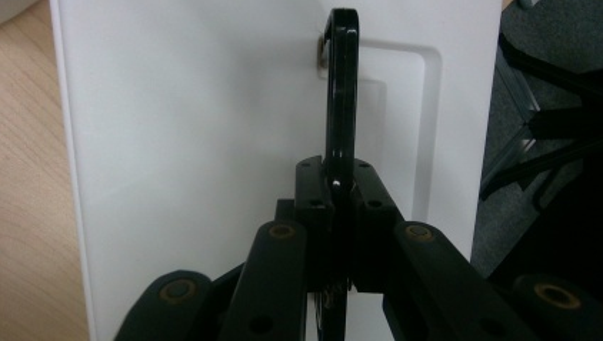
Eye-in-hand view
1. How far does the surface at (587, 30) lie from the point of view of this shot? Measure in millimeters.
1271 mm
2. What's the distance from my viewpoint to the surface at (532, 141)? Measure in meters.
1.204 m
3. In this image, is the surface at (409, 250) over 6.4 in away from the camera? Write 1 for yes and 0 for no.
0
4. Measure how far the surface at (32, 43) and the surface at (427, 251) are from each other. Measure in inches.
9.7 in
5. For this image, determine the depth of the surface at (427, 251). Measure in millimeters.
67 mm
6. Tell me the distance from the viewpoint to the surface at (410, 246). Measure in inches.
2.7 in
